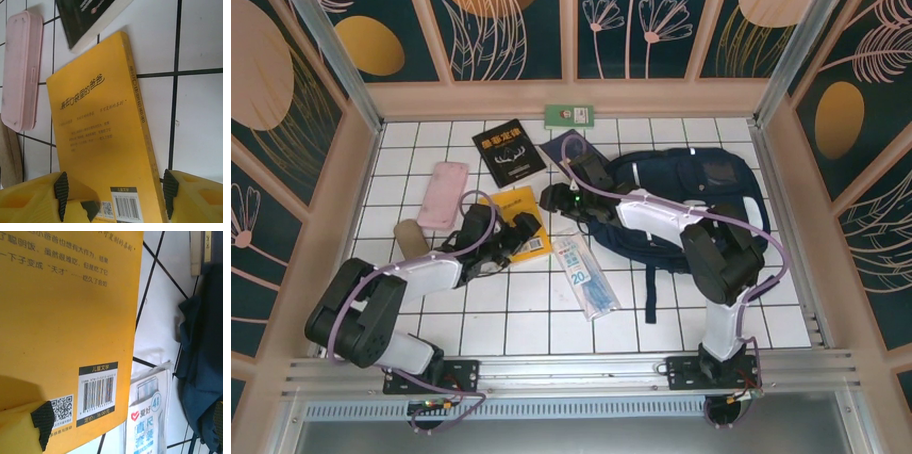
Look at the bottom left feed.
How far forward is the ruler pack seen at (148, 417), measured from the fingertips along where the gripper points? Measure in m. No need to be exact. Answer in JSON.
Answer: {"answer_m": 0.08}
Lining up with the ruler pack seen at (148, 417) — what's the left/right and up/down move for the gripper? Measure in m. No need to be exact. Answer in JSON. Count right and down as positive.
Answer: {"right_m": 0.02, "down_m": 0.09}
